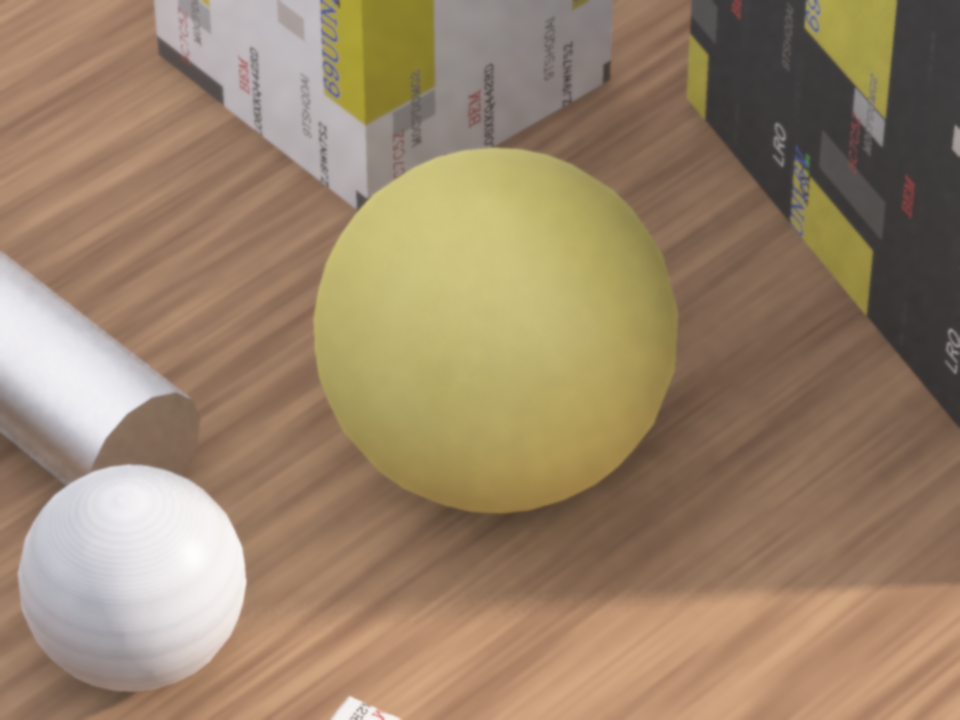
Input: What's the range from the camera to the ball at <131, 578>? Give it in cm. Just the number.
Output: 63.4
Input: Would you say pixel <377, 209> lies more than 48 centimetres from where the camera is?
Output: Yes.
Input: Tell me if pixel <265, 365> is nearer to the camera than 45 centimetres.
Output: No.
Input: Range to pixel <565, 145>? Give it in cm. Just the number.
Output: 76.8
Input: Tell me the distance between the camera and pixel <552, 213>. Give it in cm. Just the number.
Output: 65.5
Input: From this vantage point, how far off is pixel <6, 137>? Give it in cm. Just the number.
Output: 77.1
Input: How far is pixel <550, 153> from where the picture was taken? Give it in cm. Just the number.
Output: 76.7
